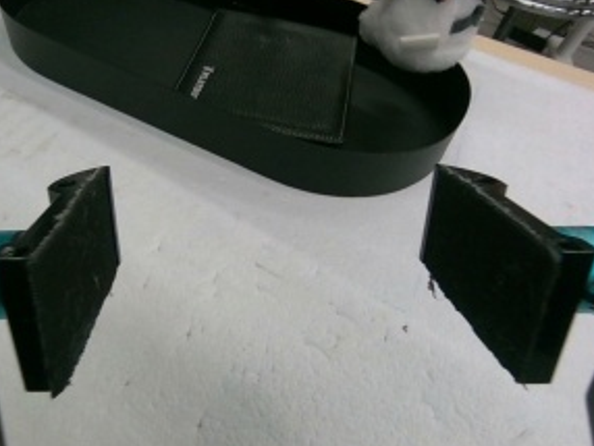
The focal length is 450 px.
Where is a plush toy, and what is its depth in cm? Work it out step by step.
Position in the image: (420, 23)
Edge pixels: (360, 21), (478, 21)
Apparent size = 478 - 360 = 118 px
Physical size ≈ 6.3 cm
Depth = focal length * physical size / apparent size = 450 * 6.3 / 118 = 24.0 cm
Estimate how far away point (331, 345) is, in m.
0.174
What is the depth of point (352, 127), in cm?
26.3
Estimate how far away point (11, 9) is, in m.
0.294
